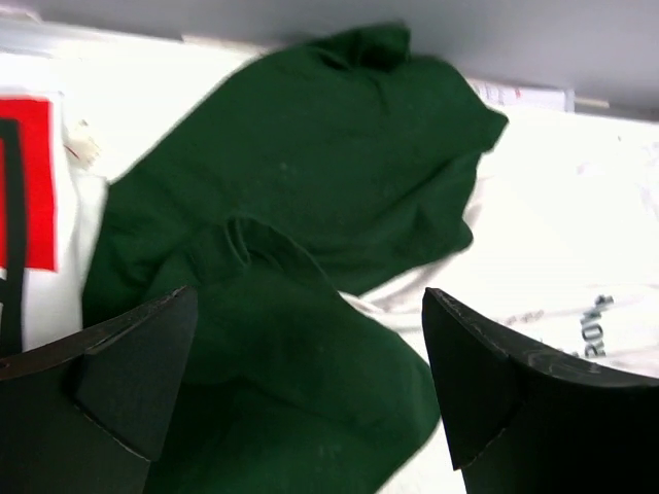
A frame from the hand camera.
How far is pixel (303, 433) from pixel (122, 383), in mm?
173mm
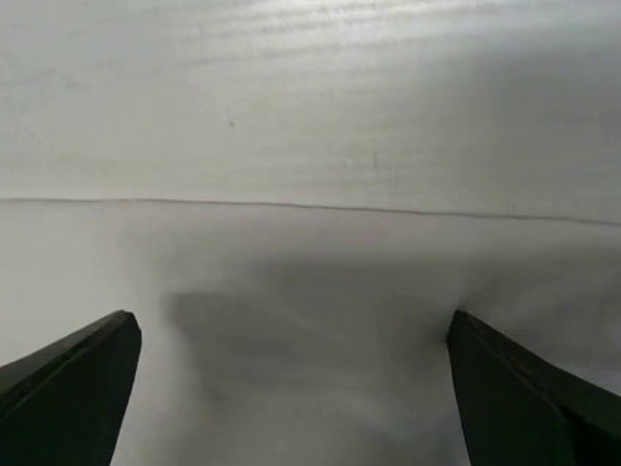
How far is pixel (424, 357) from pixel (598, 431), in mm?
77mm
